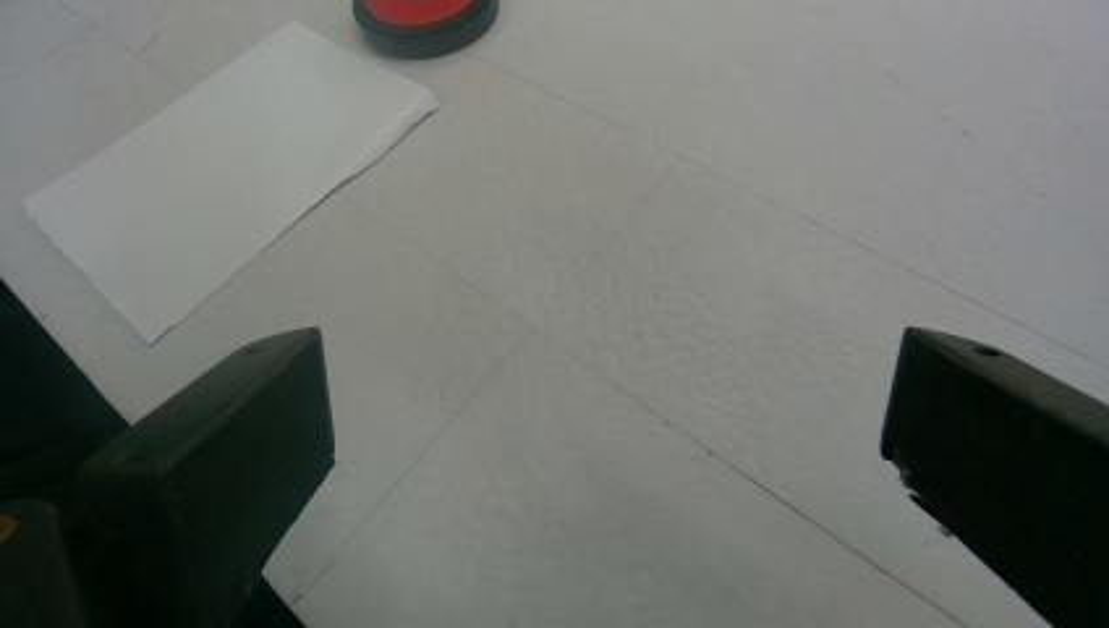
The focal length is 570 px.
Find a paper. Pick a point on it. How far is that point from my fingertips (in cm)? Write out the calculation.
Where the fingertips would meet: pixel (598, 346), depth ≈ 11.2 cm
Paper: pixel (223, 171), depth ≈ 24.0 cm
Ahead = object depth - fingertip depth = 24.0 - 11.2 = 12.8 cm
Right of the fingertips ≈ -14.9 cm
Down from the fingertips ≈ -6.6 cm
Distance = sqrt(ahead^2 + right^2 + down^2) = sqrt(12.8^2 + (-14.9)^2 + (-6.6)^2) = 20.7 cm
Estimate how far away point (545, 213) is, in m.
0.215
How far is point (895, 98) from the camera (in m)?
0.226
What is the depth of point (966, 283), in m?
0.186
